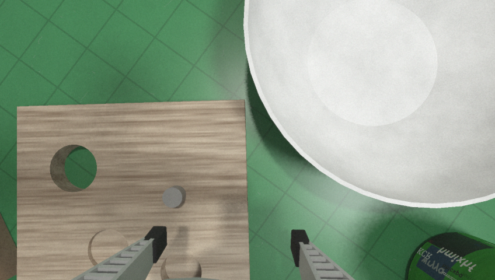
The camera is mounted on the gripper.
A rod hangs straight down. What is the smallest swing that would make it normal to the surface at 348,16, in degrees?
around 0 deg

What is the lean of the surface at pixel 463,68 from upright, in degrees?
around 49 deg

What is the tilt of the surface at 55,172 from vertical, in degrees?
around 0 deg

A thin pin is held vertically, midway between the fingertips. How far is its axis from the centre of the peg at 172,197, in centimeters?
around 4.5 centimeters

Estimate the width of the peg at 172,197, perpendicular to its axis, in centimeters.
around 1.4 centimeters

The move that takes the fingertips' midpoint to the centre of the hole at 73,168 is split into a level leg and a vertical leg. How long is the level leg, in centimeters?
around 12.4 centimeters

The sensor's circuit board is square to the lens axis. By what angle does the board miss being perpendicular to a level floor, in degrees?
around 88 deg

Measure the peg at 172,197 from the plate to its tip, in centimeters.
around 1.0 centimeters

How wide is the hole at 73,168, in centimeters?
around 3.5 centimeters

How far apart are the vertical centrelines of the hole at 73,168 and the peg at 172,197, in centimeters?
around 7.9 centimeters

